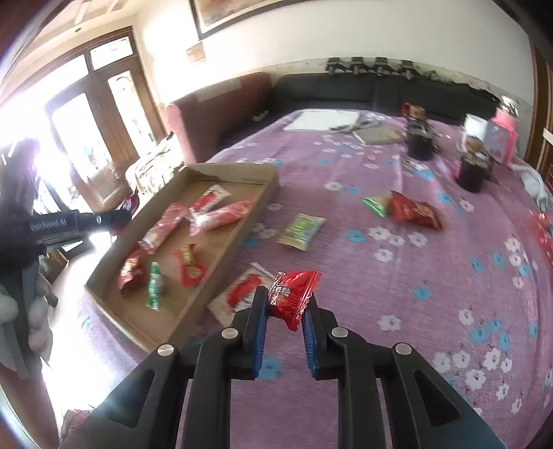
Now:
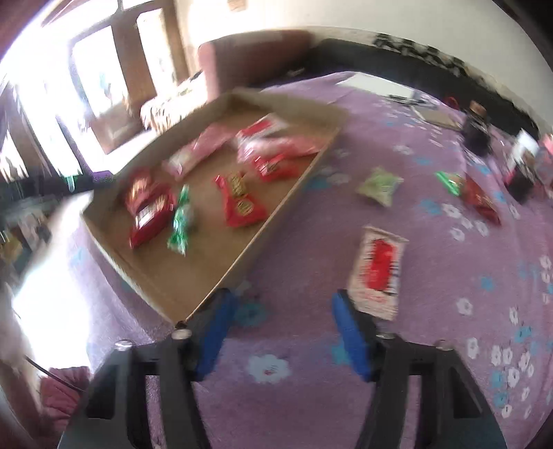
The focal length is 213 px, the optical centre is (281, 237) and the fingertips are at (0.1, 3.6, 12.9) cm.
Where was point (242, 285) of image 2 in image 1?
[195, 328]
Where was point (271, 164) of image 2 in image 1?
[215, 232]
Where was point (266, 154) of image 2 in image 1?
[211, 225]
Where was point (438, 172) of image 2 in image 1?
[365, 198]
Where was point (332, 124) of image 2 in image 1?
[265, 182]
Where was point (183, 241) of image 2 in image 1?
[156, 302]
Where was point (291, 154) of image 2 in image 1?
[229, 220]
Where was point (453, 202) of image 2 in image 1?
[383, 224]
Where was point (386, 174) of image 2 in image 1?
[306, 219]
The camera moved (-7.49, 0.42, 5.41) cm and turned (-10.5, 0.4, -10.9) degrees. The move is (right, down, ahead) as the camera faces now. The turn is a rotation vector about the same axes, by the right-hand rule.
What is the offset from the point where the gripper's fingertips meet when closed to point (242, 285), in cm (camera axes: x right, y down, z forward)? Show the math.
Match in image 1: (195, 328)
Lens distortion: too large to triangulate
Depth by eye ≈ 15.4 cm
Right of the camera = (x − centre x) × depth ÷ focal length = (242 − 281) × 15.4 ÷ 213 = -2.8 cm
Down from the camera = (y − centre y) × depth ÷ focal length = (285 − 237) × 15.4 ÷ 213 = 3.5 cm
Offset = (right, down, depth) − fingertips = (-2.8, 3.5, 15.4) − (0.1, 3.6, 12.9) = (-2.9, -0.1, 2.5) cm
Is that point where the fingertips would close? no
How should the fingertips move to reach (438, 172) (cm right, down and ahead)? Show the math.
Match in image 1: (365, 198)
Lens distortion: too large to triangulate
Depth by eye ≈ 20.9 cm
Right of the camera ≈ 20.0 cm
Down from the camera ≈ -8.4 cm
Offset = (right, down, depth) − fingertips = (20.0, -8.4, 20.9) − (0.1, 3.6, 12.9) = (19.9, -12.0, 8.0) cm
Is that point where the fingertips would close? no
